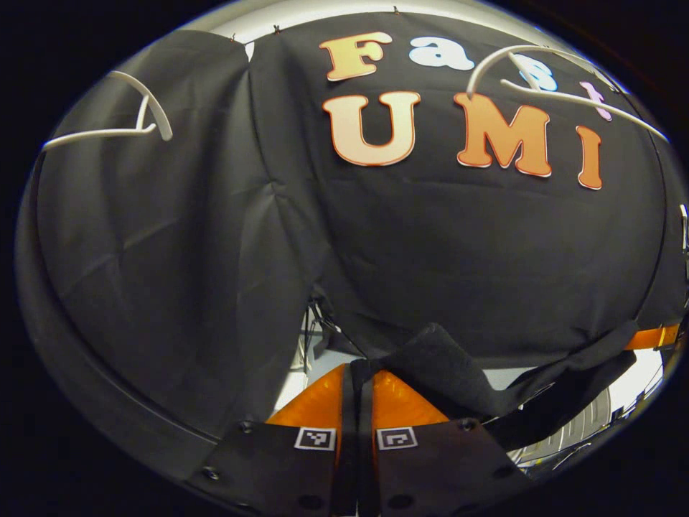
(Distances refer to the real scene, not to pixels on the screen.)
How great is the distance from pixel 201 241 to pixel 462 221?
828 mm

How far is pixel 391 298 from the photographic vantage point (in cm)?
98.2

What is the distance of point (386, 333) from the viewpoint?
1079mm

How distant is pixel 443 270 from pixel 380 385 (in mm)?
815

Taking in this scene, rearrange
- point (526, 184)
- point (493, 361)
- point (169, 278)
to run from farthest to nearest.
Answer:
point (493, 361) → point (526, 184) → point (169, 278)

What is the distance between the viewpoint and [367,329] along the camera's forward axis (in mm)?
1123

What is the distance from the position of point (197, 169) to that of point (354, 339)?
3.546ft

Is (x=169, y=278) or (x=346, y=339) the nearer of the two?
(x=169, y=278)

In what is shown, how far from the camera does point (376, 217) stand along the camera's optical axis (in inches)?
32.14

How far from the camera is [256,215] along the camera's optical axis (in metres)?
0.75

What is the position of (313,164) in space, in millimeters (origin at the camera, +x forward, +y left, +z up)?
(799, 121, 398)

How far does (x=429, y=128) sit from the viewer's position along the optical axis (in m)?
0.58

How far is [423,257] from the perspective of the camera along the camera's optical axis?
83.8 centimetres

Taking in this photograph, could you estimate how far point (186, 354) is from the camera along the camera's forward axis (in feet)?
1.61

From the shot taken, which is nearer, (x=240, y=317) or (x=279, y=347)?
(x=240, y=317)

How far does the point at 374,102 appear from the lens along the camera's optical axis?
581 millimetres

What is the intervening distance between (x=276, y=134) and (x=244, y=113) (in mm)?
164

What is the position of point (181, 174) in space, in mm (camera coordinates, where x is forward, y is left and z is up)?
(452, 427, 247)

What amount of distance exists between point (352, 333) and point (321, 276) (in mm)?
399

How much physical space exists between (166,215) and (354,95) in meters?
0.69

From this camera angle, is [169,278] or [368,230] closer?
[169,278]

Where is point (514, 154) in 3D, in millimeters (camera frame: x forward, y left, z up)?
(524, -544, 386)

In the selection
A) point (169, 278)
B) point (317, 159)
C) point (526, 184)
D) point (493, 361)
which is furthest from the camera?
point (493, 361)
